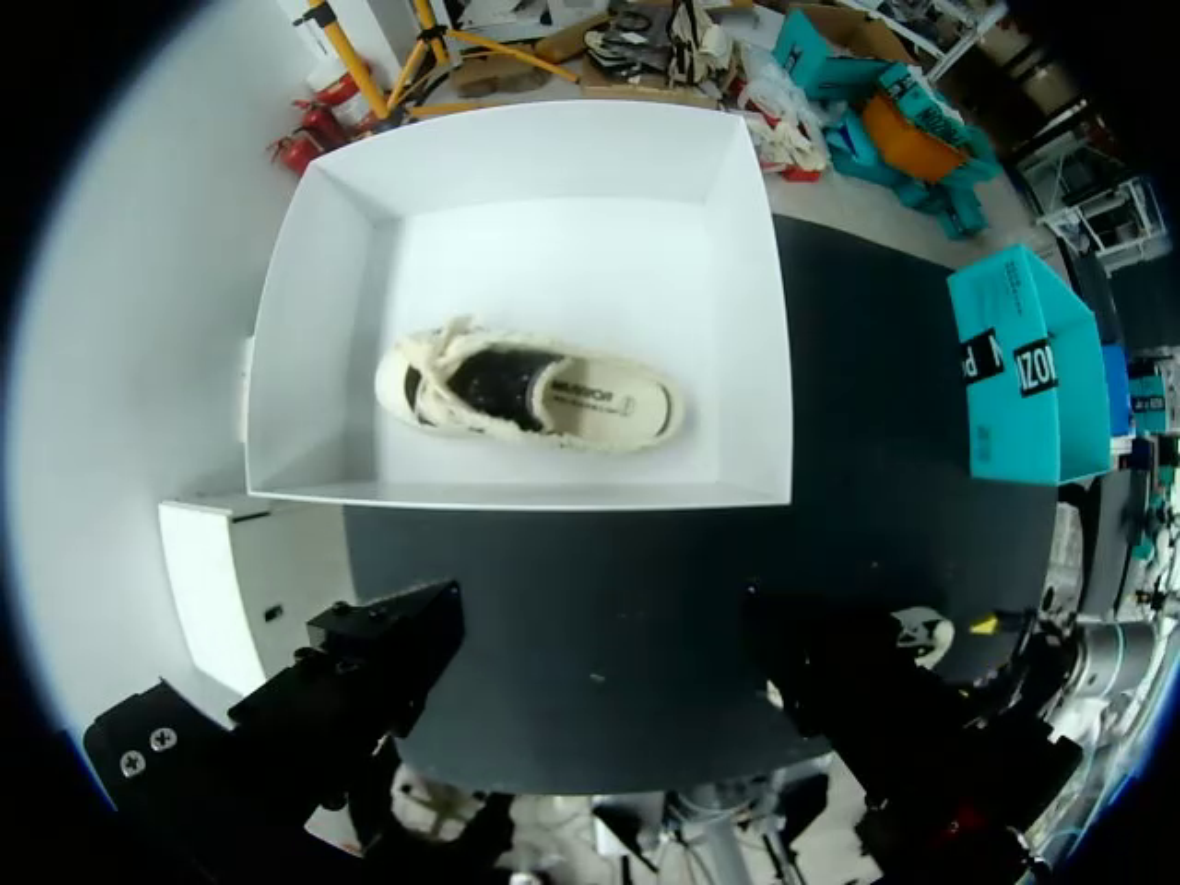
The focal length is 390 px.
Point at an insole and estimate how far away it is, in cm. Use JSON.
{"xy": [609, 404], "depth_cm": 31.2}
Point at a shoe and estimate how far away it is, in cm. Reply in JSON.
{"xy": [452, 378], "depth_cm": 27.9}
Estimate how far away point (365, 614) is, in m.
0.077
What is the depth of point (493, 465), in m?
0.339
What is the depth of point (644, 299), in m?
0.340
